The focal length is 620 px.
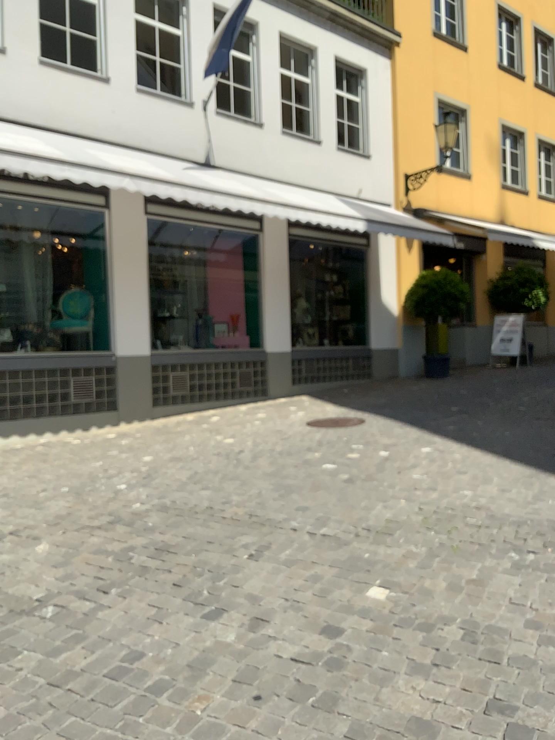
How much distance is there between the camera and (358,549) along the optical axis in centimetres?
353

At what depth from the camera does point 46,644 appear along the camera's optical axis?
2.57m

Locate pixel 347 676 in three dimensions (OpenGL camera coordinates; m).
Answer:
(0.25, -1.15, -2.31)

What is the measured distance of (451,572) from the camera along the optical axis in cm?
319

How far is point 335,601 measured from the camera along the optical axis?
114 inches

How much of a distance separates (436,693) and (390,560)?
1166 mm

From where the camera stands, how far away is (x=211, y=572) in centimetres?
325

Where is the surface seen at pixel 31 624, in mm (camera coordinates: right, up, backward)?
(-1092, -1135, -2744)

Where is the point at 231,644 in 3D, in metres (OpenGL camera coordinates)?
(-0.19, -1.13, -2.54)

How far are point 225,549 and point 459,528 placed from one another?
1455mm

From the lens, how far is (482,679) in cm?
228

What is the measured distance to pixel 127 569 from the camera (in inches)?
130

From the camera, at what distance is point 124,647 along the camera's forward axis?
2.54 metres

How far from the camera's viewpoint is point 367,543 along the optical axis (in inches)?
143
